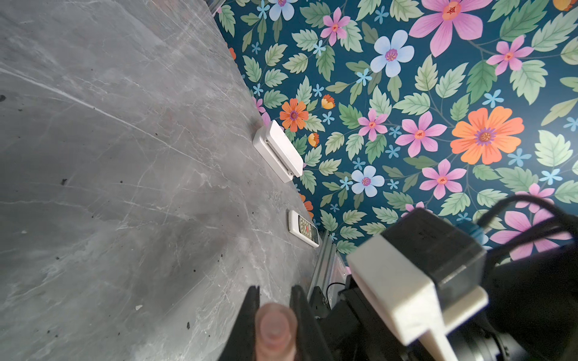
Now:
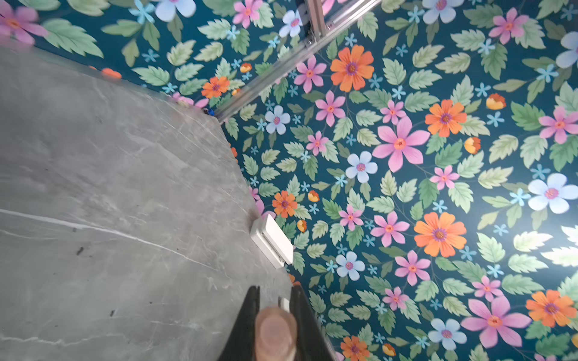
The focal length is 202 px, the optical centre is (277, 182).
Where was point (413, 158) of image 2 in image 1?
[467, 32]
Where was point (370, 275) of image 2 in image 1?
[389, 191]
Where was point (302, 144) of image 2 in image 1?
[316, 31]
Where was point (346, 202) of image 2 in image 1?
[368, 105]
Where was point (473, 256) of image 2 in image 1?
[526, 160]
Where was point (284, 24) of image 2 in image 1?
out of view
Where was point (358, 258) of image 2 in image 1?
[377, 173]
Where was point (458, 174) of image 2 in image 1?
[532, 47]
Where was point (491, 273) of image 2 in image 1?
[545, 179]
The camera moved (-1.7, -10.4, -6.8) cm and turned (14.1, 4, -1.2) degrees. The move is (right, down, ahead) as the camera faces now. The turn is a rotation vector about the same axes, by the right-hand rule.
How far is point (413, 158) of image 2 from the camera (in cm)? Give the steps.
Match in image 1: (467, 32)
Lens distortion: small, but non-square pixels can throw off triangulation
Estimated depth ≈ 56.3 cm
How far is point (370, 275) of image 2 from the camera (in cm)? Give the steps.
Match in image 1: (389, 191)
Lens distortion: small, but non-square pixels can throw off triangulation
Estimated depth ≈ 63.4 cm
